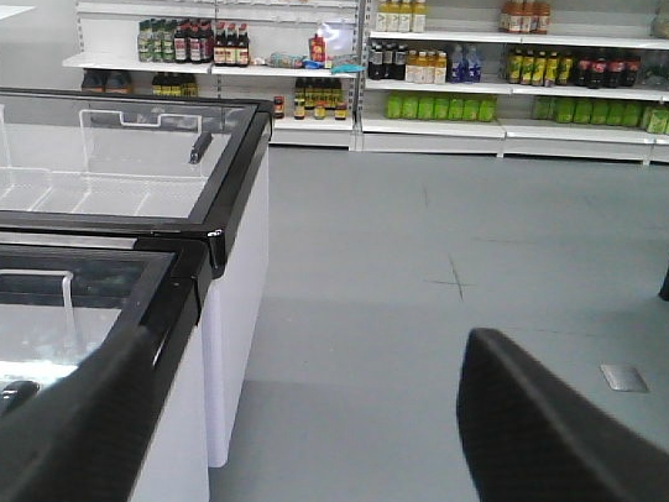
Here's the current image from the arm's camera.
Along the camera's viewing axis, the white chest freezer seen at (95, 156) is 4.1 feet out.
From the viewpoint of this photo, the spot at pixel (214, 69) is 12.0 feet away.
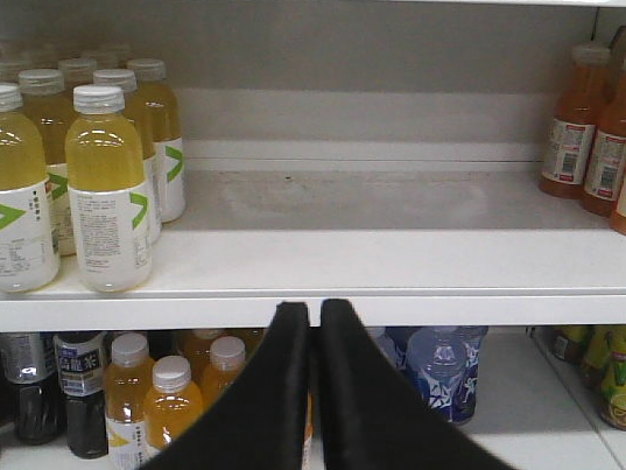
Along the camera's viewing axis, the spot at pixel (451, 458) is 0.2 feet out.
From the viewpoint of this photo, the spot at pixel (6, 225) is 1.6 feet away.
